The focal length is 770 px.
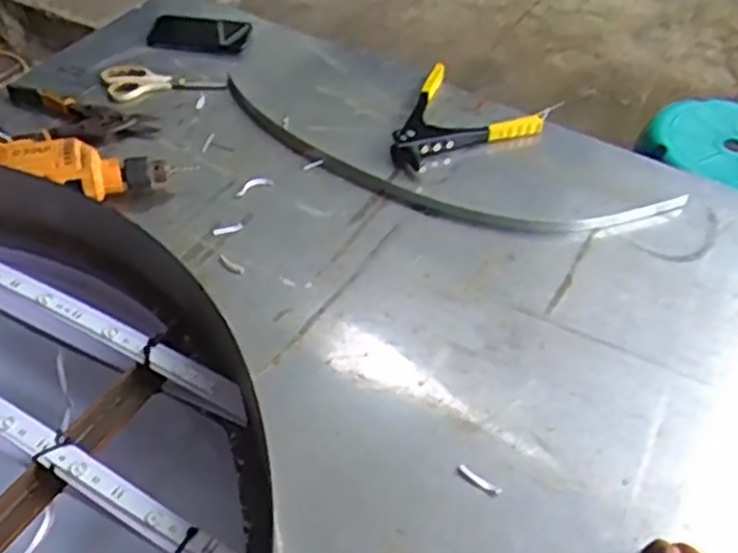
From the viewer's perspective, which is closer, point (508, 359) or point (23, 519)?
point (23, 519)

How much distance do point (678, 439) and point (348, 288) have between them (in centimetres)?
39.9

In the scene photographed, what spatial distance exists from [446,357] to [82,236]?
0.419 m

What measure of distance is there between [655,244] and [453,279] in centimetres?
28.0

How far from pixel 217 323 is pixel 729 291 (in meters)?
0.615

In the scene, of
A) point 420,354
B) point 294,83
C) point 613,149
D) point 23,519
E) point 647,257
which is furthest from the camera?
point 294,83

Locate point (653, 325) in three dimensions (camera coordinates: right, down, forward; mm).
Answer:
(341, 59, 925)

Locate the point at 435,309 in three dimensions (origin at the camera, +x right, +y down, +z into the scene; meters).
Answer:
(0.080, 0.039, 0.929)

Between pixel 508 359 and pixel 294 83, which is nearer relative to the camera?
pixel 508 359

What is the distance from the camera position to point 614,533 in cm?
73.9

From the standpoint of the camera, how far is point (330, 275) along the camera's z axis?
978 millimetres

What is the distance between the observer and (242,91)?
4.070ft

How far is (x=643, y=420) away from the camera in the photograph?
81.3 cm

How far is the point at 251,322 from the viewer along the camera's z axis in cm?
89.8

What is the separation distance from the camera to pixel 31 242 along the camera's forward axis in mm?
865

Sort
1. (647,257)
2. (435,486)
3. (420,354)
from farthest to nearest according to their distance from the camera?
(647,257) → (420,354) → (435,486)

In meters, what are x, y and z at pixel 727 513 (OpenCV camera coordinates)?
(0.593, 0.392, 1.279)

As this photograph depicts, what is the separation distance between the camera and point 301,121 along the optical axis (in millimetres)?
1193

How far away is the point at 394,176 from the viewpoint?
1.113 meters

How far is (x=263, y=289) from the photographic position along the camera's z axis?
3.134ft

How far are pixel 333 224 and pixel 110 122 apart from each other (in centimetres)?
37.9

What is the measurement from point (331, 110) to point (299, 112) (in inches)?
1.99

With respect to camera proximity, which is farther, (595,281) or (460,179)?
(460,179)
